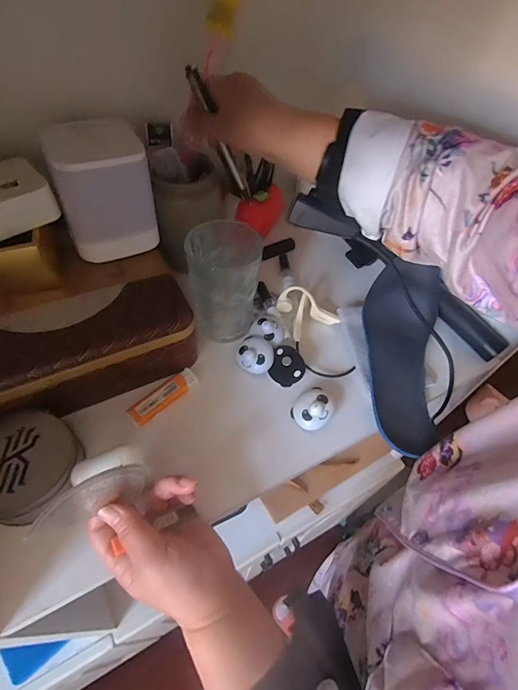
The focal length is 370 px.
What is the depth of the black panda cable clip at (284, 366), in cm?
41.7
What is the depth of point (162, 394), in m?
0.389
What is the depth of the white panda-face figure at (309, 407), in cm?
39.4
